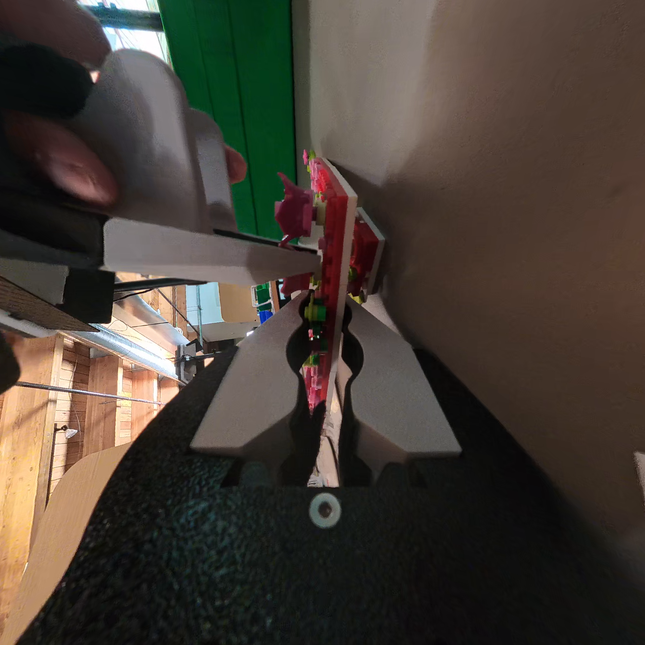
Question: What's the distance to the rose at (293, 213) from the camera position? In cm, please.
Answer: Approx. 9.7cm.

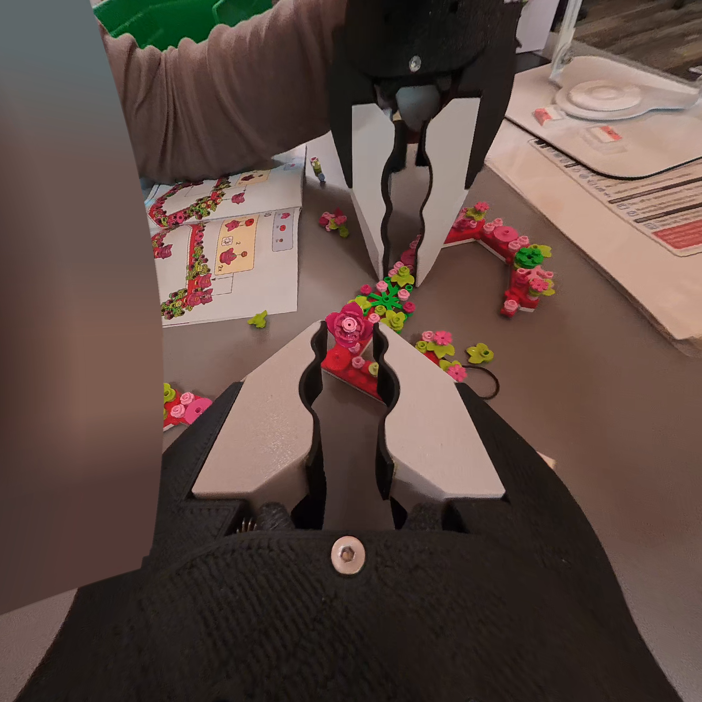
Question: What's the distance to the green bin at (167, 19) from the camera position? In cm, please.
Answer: Approx. 48.1cm.

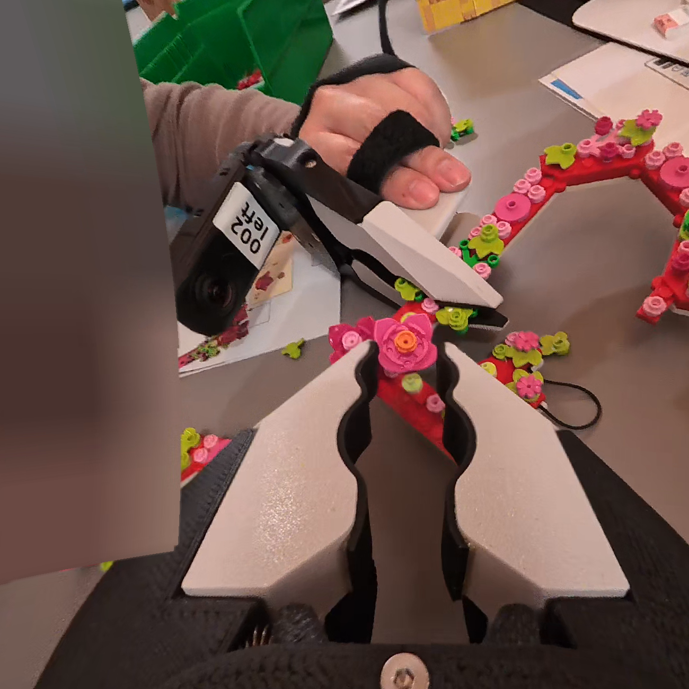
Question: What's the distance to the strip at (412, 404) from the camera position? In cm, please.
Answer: Approx. 15.5cm.

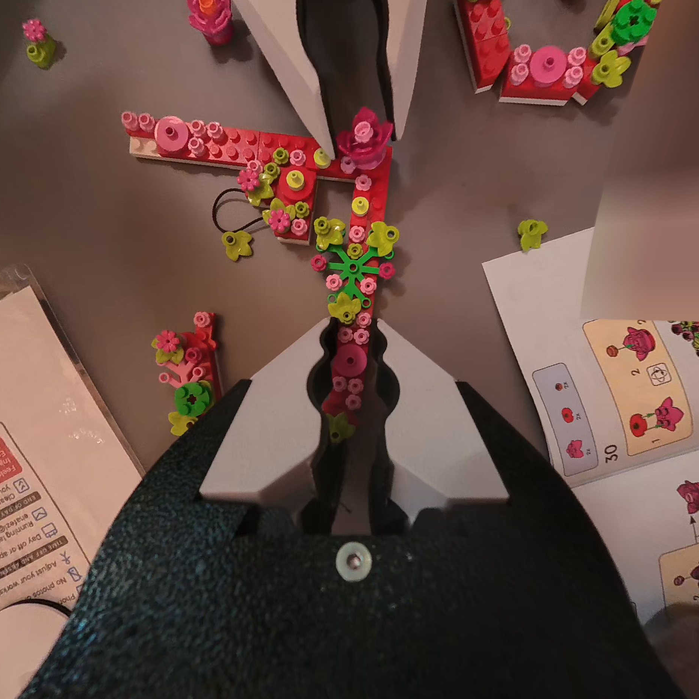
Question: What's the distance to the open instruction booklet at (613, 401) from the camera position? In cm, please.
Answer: Approx. 14.7cm.

